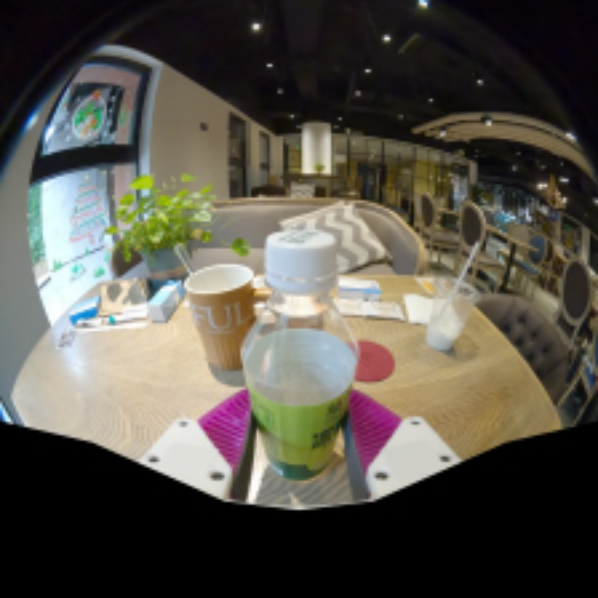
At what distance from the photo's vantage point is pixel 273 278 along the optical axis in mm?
83

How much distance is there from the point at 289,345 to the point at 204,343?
24.2 cm

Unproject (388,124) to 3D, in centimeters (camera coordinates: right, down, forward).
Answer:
(219.2, -432.6, 425.3)

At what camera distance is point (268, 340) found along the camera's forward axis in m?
0.088

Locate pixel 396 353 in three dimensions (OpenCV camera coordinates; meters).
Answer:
(0.152, 0.088, 0.340)

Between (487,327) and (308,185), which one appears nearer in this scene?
(487,327)

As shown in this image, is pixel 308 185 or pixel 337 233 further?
pixel 308 185

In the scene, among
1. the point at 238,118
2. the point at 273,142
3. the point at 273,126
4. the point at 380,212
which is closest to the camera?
the point at 380,212

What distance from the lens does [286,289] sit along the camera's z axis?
0.082 metres

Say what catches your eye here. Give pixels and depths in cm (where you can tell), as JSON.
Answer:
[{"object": "worktop", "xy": [121, 388], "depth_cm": 24.4}, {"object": "small red coaster", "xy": [372, 361], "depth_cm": 32.5}, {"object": "clear glass", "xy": [444, 321]}, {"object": "striped cushion", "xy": [356, 236], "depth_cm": 119.7}, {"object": "leafy green plant", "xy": [161, 214], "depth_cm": 41.1}, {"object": "brown paper cup", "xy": [220, 316], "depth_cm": 25.7}]

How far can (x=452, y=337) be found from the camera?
322 mm

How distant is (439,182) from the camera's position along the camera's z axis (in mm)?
5027

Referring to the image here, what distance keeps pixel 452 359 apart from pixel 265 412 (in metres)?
0.353

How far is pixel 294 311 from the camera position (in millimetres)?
85

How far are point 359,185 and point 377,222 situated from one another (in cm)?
485.0

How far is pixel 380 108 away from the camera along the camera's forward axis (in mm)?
3399

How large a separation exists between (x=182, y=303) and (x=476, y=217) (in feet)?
7.882

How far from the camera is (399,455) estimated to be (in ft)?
0.223
